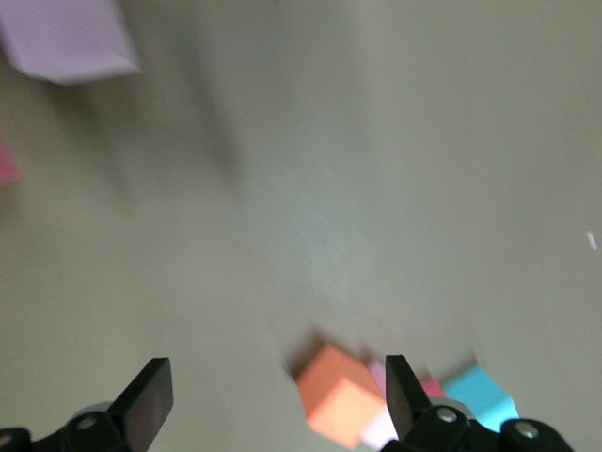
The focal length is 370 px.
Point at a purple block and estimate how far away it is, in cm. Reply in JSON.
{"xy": [61, 41], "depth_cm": 21.4}
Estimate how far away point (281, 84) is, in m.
0.314
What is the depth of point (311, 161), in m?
0.339
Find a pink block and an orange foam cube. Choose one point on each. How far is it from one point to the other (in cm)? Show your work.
Pink block: pixel (9, 173), depth ≈ 29.1 cm
Orange foam cube: pixel (341, 397), depth ≈ 35.0 cm
Gap across the image ≈ 34.4 cm
Depth gap = 35.0 − 29.1 = 5.9 cm
Total distance = √(gap across the image² + depth gap²) = √(34.4² + 5.9²) = 34.9 cm
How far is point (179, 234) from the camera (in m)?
0.334
